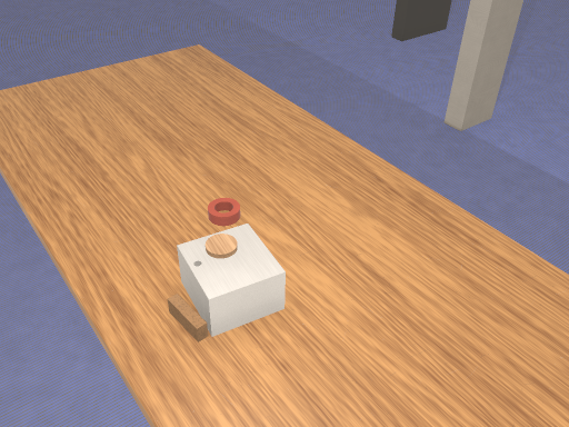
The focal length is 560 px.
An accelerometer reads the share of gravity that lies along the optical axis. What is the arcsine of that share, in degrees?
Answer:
37
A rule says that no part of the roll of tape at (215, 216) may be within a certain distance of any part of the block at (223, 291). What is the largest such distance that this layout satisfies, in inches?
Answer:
3.6
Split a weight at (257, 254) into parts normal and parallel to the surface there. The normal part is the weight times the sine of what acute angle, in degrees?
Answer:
90
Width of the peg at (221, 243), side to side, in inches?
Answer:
1.8
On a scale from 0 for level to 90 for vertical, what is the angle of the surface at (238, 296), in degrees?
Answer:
90
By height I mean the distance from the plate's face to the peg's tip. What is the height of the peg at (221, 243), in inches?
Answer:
0.3
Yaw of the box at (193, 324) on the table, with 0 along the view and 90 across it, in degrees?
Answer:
43
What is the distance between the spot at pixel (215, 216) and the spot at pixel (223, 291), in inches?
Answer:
9.3
